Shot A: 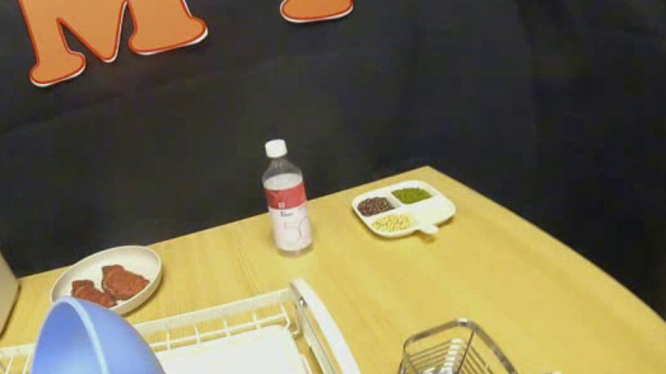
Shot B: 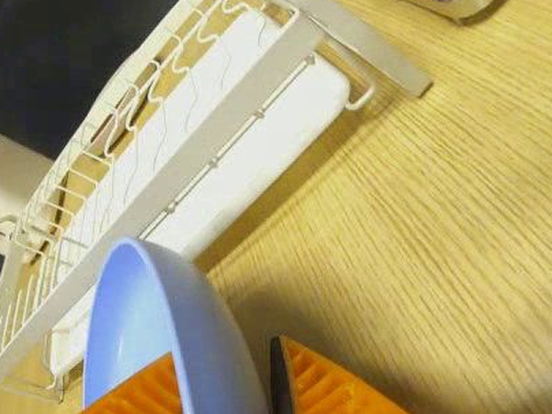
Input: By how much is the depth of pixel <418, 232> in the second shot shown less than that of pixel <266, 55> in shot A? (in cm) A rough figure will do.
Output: 57 centimeters
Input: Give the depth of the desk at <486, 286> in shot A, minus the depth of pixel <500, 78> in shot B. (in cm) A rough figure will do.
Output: 33 centimeters
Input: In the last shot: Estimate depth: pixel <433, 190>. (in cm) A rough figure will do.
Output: 19 centimeters
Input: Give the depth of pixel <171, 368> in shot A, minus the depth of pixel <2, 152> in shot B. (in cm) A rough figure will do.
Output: -22 centimeters
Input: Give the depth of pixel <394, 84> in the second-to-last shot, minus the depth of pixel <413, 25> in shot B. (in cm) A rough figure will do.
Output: 62 centimeters
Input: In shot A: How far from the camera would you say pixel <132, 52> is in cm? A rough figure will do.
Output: 66 centimeters
